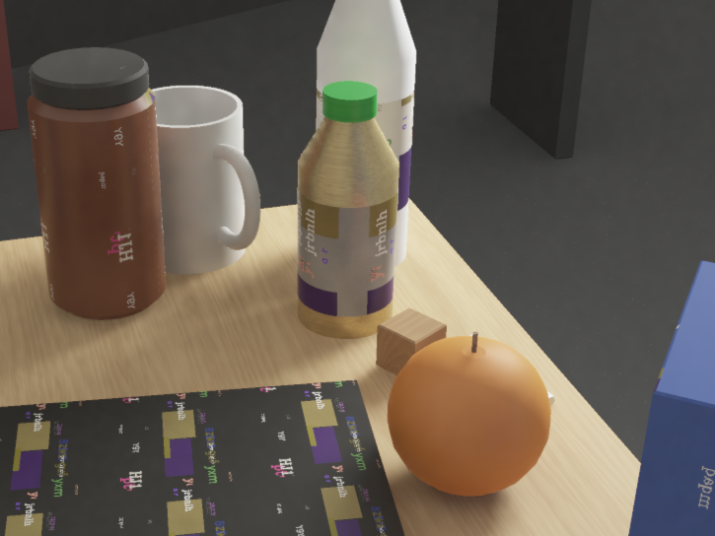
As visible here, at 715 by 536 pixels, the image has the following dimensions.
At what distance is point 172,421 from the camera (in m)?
0.60

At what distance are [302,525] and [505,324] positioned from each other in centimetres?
23.4

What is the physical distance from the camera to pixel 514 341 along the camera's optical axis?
705mm

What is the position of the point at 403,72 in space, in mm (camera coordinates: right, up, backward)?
(28, 116, -719)

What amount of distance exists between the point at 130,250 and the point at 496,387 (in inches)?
9.92

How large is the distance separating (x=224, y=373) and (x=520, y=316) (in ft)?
6.12

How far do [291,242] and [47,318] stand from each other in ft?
0.57

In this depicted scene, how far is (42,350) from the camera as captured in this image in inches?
26.94

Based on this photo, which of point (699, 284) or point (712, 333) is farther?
point (699, 284)

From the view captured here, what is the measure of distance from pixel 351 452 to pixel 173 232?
9.21 inches

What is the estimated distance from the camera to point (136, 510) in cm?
53.9

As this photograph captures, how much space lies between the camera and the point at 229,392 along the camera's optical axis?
0.62m

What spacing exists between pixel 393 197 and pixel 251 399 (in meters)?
0.14

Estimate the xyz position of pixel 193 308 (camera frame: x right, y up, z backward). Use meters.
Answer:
(-0.099, -0.025, -0.729)

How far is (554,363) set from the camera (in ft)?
7.67

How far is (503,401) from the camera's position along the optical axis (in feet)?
1.78

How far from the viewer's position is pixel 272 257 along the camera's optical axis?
789mm

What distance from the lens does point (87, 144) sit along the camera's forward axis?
0.66 metres

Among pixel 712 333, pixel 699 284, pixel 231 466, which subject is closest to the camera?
pixel 712 333

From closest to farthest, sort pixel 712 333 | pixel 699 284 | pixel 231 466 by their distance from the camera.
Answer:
1. pixel 712 333
2. pixel 699 284
3. pixel 231 466

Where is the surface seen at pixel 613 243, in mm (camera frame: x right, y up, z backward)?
(590, 56, -2788)
